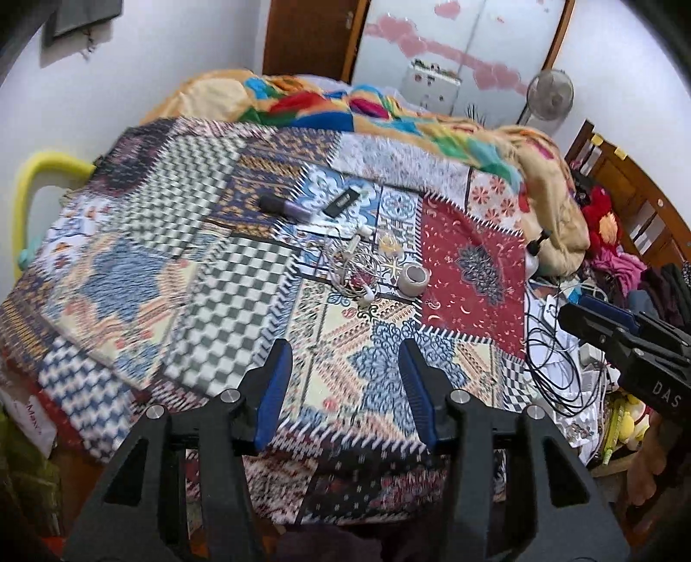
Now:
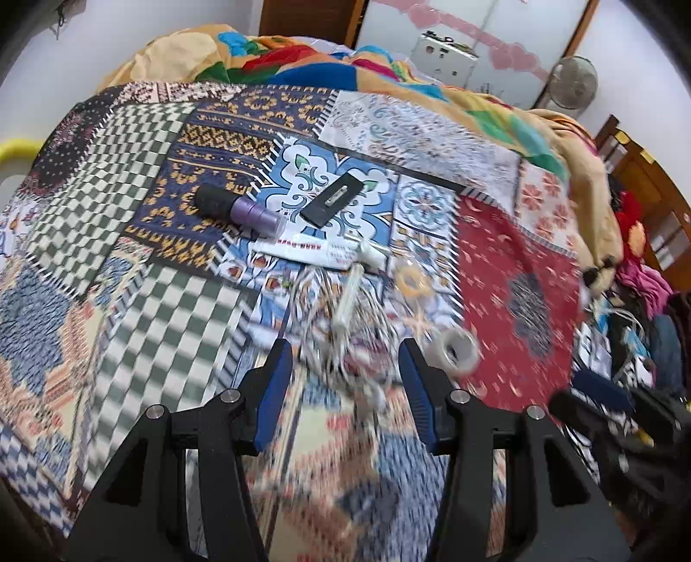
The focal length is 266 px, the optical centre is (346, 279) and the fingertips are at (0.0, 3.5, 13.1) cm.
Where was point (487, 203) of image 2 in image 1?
[442, 201]
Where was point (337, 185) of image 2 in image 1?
[344, 195]
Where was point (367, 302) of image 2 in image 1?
[362, 254]
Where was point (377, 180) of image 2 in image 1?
[368, 191]
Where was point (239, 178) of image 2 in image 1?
[283, 190]
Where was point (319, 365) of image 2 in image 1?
[338, 283]
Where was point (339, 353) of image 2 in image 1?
[348, 278]
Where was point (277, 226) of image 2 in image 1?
[311, 217]
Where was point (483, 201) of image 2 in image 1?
[439, 200]
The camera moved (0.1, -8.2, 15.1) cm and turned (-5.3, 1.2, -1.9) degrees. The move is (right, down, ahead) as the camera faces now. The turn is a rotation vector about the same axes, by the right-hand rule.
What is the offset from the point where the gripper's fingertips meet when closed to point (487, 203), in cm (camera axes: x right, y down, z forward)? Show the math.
Same point in image 1: (442, 201)
Lens distortion: too large to triangulate
Depth ≈ 26.7 cm
Right of the camera ≈ 16.3 cm
Down from the camera ≈ -8.7 cm
From the fingertips = (right, down, depth) − fingertips = (16.3, -8.7, 26.7) − (0.0, 3.5, 13.1) = (16.3, -12.2, 13.6) cm
Between the fingers? no
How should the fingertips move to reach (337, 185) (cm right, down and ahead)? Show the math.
Same point in image 1: (344, 195)
Lens distortion: too large to triangulate
Depth ≈ 25.0 cm
Right of the camera ≈ -0.8 cm
Down from the camera ≈ -9.2 cm
From the fingertips = (right, down, depth) − fingertips = (-0.8, -9.2, 25.0) − (0.0, 3.5, 13.1) = (-0.8, -12.7, 11.9) cm
Between the fingers? no
